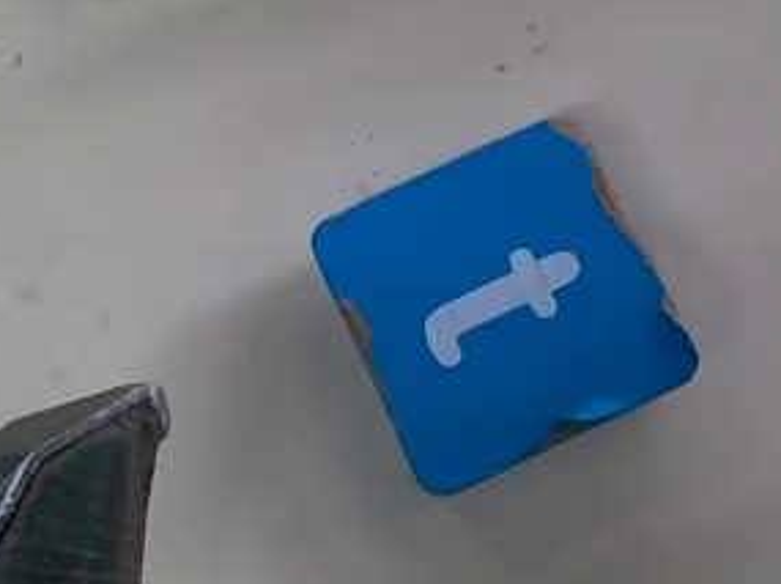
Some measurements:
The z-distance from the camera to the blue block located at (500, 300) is 4.2 in.
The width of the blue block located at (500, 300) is 1.1 in.
